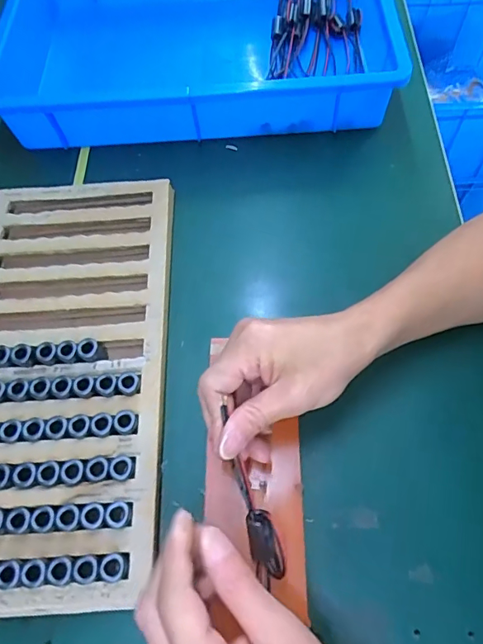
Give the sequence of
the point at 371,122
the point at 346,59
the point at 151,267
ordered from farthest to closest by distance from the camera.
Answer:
the point at 346,59 > the point at 371,122 > the point at 151,267

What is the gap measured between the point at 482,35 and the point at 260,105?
3.199 ft

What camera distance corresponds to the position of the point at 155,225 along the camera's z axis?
44.4cm

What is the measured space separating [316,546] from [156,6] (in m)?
0.64

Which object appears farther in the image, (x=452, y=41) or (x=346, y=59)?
(x=452, y=41)

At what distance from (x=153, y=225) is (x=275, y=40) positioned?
29.5cm

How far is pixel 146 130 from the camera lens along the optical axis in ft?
1.61

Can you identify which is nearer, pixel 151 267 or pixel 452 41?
pixel 151 267

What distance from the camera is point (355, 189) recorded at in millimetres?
493

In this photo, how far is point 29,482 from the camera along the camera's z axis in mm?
360

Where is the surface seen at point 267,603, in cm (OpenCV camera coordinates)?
(1.5, 15.6, 27.9)

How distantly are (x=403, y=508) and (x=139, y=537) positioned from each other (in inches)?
7.61

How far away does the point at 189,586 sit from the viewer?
0.903 feet

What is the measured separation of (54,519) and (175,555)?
4.43 inches

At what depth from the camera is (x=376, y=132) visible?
1.648 feet

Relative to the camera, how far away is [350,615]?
0.34 metres

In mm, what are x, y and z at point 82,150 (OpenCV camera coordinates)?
(-177, -193, 520)

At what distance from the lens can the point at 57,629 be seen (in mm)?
346

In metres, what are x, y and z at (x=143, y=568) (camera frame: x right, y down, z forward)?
(-0.066, 0.166, 0.339)

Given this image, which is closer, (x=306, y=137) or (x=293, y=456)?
(x=293, y=456)

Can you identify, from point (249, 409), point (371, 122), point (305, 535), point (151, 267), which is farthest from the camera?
point (371, 122)

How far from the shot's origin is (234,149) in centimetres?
50.8

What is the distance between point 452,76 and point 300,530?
47.32 inches
